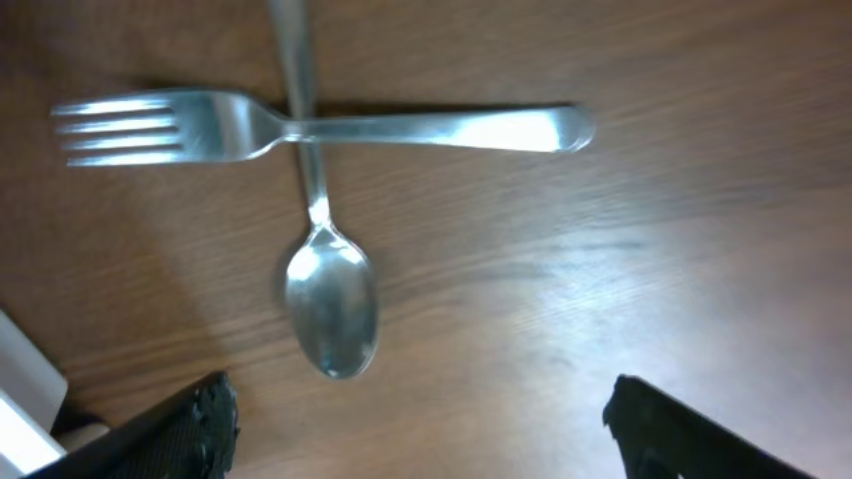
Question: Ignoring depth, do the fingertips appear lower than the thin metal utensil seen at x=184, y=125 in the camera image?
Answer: Yes.

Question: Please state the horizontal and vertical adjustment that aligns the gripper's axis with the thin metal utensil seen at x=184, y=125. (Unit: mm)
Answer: Shift 88 millimeters to the left and 43 millimeters up.

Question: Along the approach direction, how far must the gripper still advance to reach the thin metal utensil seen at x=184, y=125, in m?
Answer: Something like 0.089 meters.

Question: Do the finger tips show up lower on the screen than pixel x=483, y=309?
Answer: Yes.

